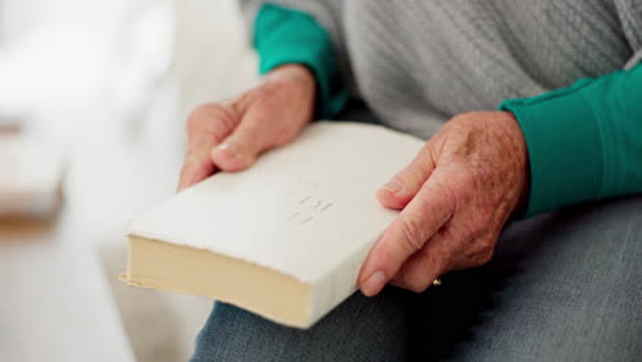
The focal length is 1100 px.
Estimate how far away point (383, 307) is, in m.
0.776
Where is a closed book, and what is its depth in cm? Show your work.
Position in the image: (276, 224)
Opposite edges: (125, 281), (421, 144)
Apparent size = √((421 - 125)² + (281 - 144)²) = 326 px
True size ≈ 21.0 cm
Depth = focal length × true size / apparent size = 1100 × 21.0 / 326 = 70.9 cm
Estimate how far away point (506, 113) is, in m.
0.798
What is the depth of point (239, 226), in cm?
69.8
